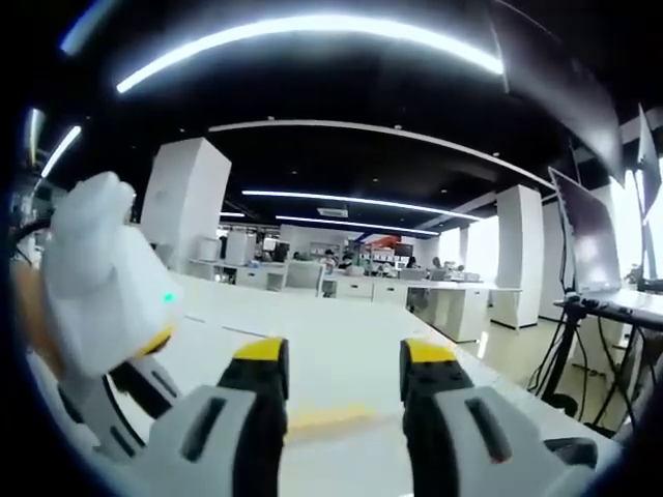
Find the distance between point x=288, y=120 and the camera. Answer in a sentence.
The camera's distance to point x=288, y=120 comes out to 2.3 meters.
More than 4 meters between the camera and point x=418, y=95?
No.
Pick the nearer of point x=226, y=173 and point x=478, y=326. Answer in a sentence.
Between point x=226, y=173 and point x=478, y=326, the one that comes first in depth is point x=478, y=326.
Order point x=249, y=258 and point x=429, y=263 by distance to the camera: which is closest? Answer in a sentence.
Of point x=249, y=258 and point x=429, y=263, the lower depth value goes to point x=249, y=258.
